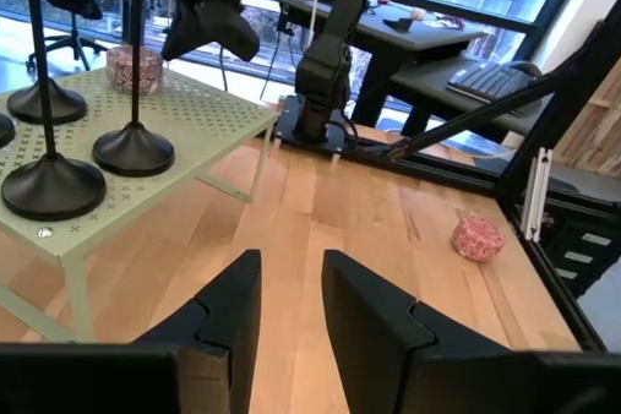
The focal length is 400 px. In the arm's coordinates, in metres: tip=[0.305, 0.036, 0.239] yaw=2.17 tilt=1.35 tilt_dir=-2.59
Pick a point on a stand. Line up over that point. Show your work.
Stand: pixel (131, 151)
Where the gripper would land: below the image
Gap right in the image: about -0.094 m
Gap up in the image: about 0.214 m
Image right, in the arm's axes = (cos(yaw), sin(yaw)) = (cos(2.17), sin(2.17)) = (-0.564, 0.826)
Image up, in the arm's axes = (-sin(yaw), cos(yaw)) = (-0.826, -0.564)
Move = gap right * image right + gap up * image up = -0.094 * (-0.564, 0.826) + 0.214 * (-0.826, -0.564) = (-0.124, -0.198) m
Goal = tip + move = (0.305, 0.036) + (-0.124, -0.198) = (0.181, -0.162) m
Length of the move = sqrt((-0.124)^2 + (-0.198)^2) = 0.234 m
Lined up before moving (within 0.02 m)? 0.234 >= 0.02, so no
